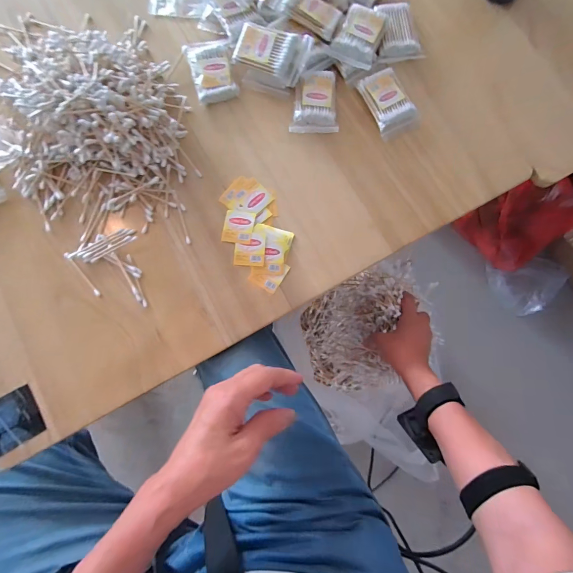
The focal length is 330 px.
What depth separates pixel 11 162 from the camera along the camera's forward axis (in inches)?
16.99

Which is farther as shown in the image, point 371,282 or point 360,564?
point 371,282

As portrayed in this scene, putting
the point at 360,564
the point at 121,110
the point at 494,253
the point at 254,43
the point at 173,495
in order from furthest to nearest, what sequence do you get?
the point at 494,253, the point at 254,43, the point at 121,110, the point at 360,564, the point at 173,495

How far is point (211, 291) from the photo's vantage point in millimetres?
415

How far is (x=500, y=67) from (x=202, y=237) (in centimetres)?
49.3

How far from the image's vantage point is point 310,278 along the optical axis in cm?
42.3

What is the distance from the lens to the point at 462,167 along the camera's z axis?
0.45m

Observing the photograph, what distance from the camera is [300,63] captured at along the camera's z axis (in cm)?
43.3

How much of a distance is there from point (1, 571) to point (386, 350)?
0.53m

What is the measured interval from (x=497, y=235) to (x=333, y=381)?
624 millimetres

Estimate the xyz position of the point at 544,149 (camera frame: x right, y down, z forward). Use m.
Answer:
(0.360, -0.192, 0.455)

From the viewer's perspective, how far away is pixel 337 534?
0.32 metres

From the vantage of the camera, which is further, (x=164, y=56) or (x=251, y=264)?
(x=164, y=56)

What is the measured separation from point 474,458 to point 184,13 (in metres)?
0.69

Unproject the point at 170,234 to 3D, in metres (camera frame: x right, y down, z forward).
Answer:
(-0.150, -0.067, 0.423)

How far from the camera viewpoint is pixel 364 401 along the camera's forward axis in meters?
0.75

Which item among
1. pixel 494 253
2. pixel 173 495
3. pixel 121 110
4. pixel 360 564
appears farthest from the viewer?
pixel 494 253

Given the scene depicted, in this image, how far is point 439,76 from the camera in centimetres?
46.3

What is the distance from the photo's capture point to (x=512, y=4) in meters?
0.50

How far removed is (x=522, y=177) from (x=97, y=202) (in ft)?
1.88

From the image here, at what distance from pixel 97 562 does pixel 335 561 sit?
205 millimetres

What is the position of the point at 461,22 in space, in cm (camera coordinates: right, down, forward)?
(26.0, -39.3, 48.6)
